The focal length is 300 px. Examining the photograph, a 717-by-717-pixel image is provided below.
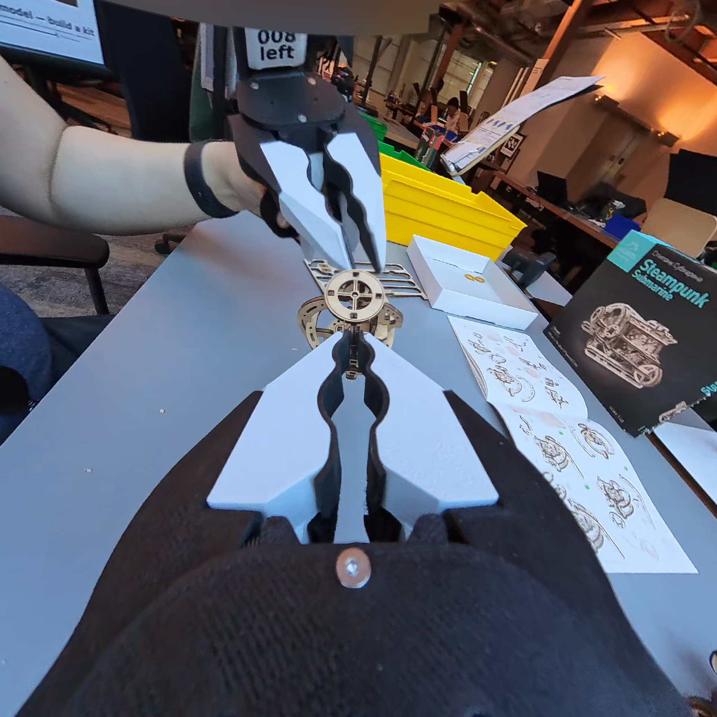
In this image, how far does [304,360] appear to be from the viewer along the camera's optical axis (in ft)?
0.360

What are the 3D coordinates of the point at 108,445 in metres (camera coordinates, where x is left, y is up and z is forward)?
(0.147, -0.051, 0.177)

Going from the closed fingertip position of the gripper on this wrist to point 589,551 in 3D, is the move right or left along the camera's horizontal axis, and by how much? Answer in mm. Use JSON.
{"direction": "right", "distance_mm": 45}

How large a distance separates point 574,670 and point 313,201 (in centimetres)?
19.8

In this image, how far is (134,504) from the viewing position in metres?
0.162

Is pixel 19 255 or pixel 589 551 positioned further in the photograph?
pixel 19 255

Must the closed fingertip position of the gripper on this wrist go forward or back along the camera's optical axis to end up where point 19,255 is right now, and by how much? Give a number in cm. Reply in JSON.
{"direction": "forward", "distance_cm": 21.7}

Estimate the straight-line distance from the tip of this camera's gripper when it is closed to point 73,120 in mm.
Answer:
3288

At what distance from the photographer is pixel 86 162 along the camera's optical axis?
0.286 meters

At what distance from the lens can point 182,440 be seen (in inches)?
7.60

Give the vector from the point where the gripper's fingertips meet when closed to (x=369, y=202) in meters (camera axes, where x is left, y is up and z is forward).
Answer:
(-0.008, 0.082, 0.030)

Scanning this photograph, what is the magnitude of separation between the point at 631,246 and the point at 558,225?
2.233 metres

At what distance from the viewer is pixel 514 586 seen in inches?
1.89

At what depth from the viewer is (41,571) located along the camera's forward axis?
0.133 m

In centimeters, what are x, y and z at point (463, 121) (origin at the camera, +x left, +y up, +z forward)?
(-131.6, 296.5, 376.5)

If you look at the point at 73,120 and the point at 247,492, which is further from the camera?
the point at 73,120

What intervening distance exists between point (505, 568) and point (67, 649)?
0.226 feet

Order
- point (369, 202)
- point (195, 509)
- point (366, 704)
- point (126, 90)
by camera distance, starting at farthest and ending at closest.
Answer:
point (126, 90), point (369, 202), point (195, 509), point (366, 704)

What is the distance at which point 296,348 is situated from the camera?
287 millimetres

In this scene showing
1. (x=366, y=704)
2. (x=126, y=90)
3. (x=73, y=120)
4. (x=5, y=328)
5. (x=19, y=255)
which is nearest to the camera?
(x=366, y=704)

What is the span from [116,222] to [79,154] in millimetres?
60

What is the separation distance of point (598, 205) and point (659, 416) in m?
2.932

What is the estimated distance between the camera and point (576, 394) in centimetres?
36.3

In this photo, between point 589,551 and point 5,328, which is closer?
point 589,551

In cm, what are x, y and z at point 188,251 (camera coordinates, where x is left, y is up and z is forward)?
(19.4, 12.2, 34.3)

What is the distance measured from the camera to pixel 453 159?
1120mm

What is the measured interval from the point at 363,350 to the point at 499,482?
69 mm
